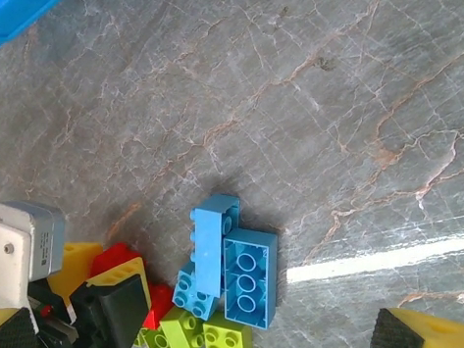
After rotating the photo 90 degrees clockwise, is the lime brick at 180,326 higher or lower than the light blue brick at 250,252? Higher.
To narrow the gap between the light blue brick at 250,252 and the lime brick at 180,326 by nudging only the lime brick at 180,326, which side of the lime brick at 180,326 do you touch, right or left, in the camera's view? Left.
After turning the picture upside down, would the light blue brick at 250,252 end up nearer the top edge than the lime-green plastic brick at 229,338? No.
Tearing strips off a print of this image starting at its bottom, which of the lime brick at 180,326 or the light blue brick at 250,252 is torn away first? The lime brick.
